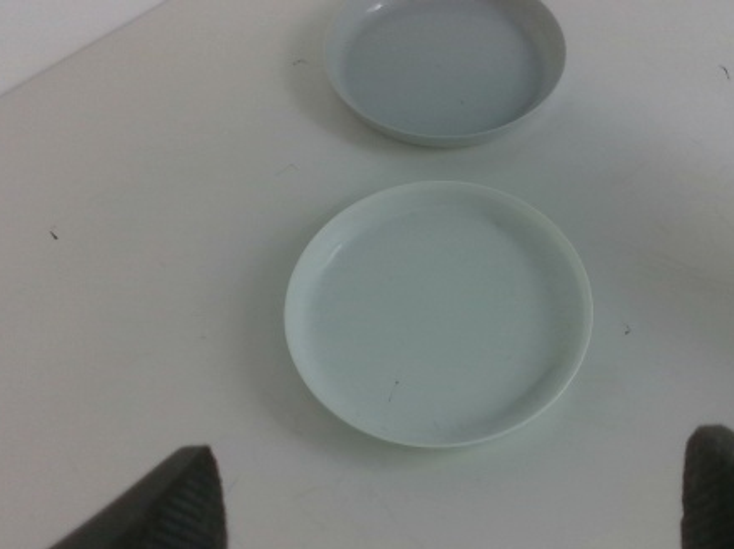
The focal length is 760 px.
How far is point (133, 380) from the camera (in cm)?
46.8
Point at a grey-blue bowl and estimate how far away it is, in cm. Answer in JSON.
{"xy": [443, 64], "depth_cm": 63.2}
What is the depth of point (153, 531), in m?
0.09
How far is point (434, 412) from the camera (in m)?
0.45
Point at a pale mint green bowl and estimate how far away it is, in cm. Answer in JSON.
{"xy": [438, 312], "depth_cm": 48.9}
